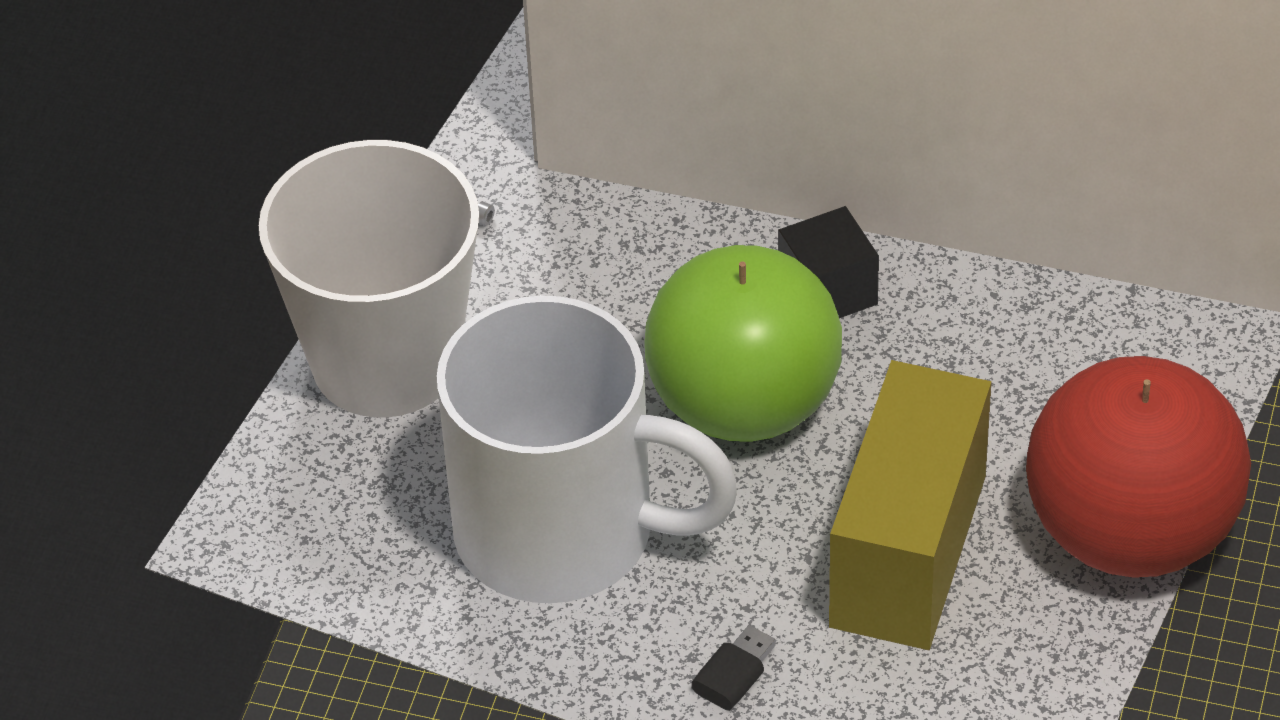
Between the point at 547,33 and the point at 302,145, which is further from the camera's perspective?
the point at 302,145

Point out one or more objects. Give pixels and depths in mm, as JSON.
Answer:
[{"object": "plug", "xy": [733, 668], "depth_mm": 1417}, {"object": "cup", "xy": [369, 248], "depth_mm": 1526}]

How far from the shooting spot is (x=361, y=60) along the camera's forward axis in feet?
8.89

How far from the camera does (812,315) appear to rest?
146.0 cm

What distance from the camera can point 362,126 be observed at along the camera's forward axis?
2.67 meters

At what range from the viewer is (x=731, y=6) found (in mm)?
1494

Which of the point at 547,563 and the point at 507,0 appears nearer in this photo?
the point at 547,563

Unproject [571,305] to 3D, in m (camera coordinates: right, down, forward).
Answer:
(-0.025, -0.020, 1.430)

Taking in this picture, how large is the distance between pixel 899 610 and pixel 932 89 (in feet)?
0.69

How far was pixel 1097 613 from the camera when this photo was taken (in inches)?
56.70

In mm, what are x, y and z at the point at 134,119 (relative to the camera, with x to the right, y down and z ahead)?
(-348, -166, 2679)

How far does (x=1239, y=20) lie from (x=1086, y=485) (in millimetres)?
181

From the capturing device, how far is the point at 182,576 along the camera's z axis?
146.4 centimetres

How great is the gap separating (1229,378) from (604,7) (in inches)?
11.14

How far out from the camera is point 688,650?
1434 mm

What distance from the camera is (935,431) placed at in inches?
56.15

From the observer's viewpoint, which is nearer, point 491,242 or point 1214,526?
point 1214,526

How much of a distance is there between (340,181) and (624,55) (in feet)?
0.41
